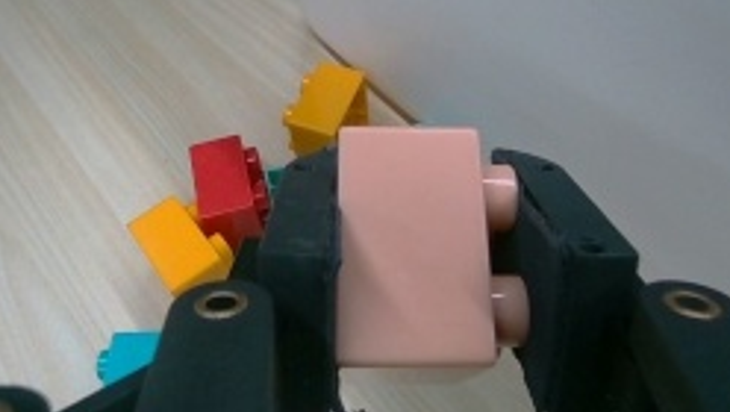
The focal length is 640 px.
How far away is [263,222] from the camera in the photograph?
0.750 feet

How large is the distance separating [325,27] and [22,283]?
0.15m

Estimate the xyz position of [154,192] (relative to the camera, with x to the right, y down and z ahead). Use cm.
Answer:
(-8.5, -0.6, 25.7)

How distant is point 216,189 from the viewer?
0.718ft

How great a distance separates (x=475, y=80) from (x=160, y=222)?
11.3 centimetres

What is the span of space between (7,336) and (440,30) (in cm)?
18.5

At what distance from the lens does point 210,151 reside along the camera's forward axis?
0.23m

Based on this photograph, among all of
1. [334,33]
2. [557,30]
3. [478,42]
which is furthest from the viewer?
[334,33]

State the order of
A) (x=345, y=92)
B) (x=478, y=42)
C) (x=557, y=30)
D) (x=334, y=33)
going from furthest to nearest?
(x=334, y=33) > (x=345, y=92) > (x=478, y=42) > (x=557, y=30)

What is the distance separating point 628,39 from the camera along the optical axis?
13.8 centimetres

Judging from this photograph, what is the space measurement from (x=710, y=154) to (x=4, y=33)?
31.0 centimetres

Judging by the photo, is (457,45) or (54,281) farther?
(54,281)

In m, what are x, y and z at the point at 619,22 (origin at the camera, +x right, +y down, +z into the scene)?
(0.055, -0.040, 0.137)

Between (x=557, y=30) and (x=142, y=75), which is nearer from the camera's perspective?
(x=557, y=30)

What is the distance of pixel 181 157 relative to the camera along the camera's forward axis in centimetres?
26.5

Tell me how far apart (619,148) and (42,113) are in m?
0.24

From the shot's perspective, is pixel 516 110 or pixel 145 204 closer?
pixel 516 110

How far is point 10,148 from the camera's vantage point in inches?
10.67

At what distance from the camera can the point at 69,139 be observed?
272mm

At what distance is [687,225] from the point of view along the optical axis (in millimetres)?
169

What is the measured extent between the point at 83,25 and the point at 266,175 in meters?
0.15

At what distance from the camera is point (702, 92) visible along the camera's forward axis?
133 millimetres

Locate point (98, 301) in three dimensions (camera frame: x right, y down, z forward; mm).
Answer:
(-97, 35, 235)
